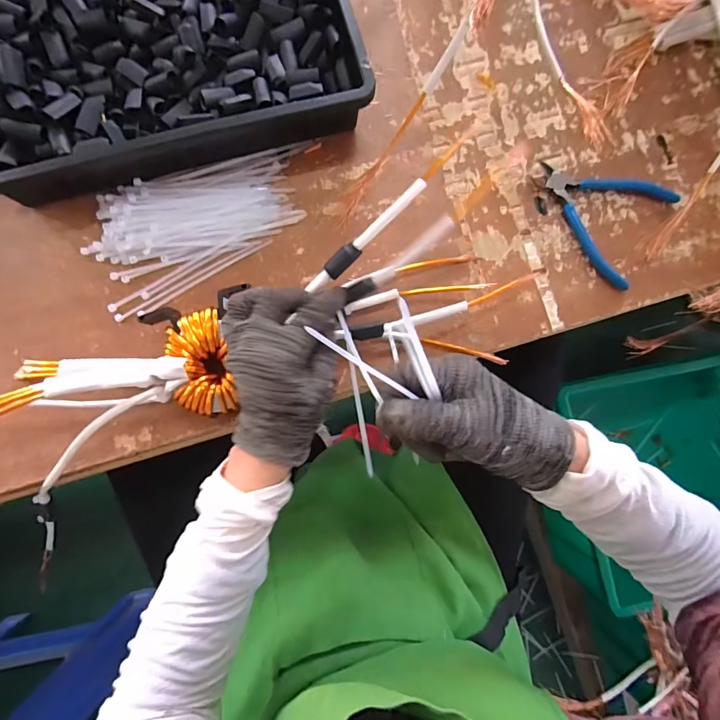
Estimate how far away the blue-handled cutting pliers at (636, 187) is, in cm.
42.8
